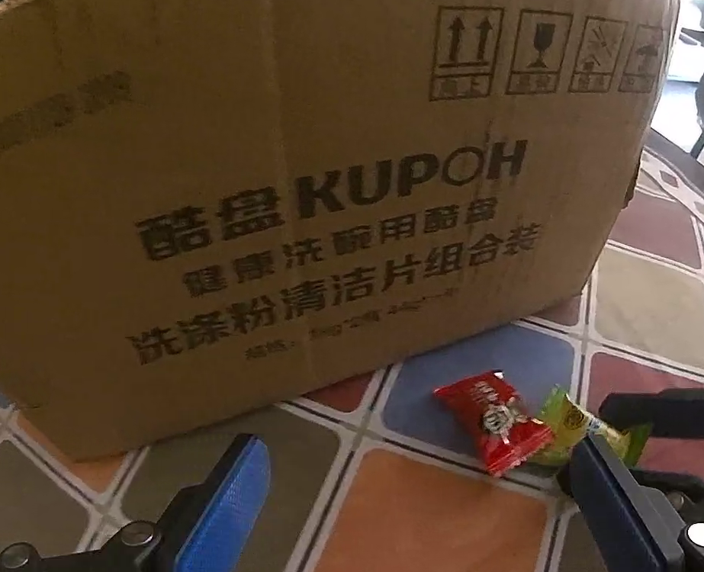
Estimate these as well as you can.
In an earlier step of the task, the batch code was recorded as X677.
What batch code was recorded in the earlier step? The batch code recorded in the earlier step was X677.
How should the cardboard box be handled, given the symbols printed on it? The box should be kept upright, handled gently as fragile, and kept dry.
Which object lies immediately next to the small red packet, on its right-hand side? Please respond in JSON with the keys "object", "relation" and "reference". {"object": "yellow-green packet", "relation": "next to", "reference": "red packet"}
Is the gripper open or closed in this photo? The gripper is open, with its jaws spread apart.
Which one is closer up, the red packet seen at (497, 420) or pixel (126, 168)? pixel (126, 168)
Next: pixel (416, 374) or pixel (533, 464), which is closer to the camera? pixel (533, 464)
